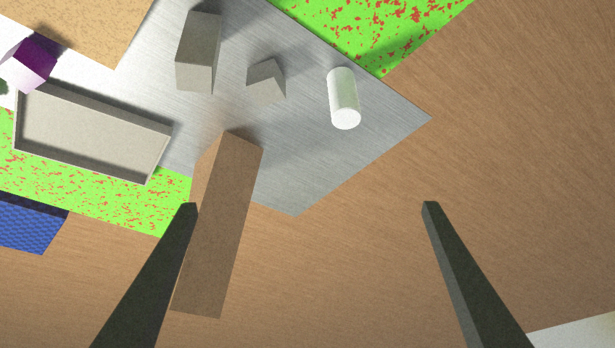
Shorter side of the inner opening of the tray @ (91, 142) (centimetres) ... 10.9
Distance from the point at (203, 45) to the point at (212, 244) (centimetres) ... 22.1
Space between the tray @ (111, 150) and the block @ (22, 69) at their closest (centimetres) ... 0.8
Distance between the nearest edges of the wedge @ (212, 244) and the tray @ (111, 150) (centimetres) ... 4.5
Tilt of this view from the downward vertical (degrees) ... 52
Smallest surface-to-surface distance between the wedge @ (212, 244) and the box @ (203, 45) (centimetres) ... 12.1
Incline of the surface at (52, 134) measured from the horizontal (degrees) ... 0
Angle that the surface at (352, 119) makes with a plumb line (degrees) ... 90
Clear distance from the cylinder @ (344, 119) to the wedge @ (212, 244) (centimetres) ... 12.9
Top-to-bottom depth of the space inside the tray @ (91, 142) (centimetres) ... 1.2
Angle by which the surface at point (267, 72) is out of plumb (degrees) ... 0
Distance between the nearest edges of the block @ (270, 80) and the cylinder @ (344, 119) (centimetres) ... 4.4
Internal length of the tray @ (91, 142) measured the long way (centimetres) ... 15.0
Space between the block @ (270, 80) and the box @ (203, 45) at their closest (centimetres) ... 3.7
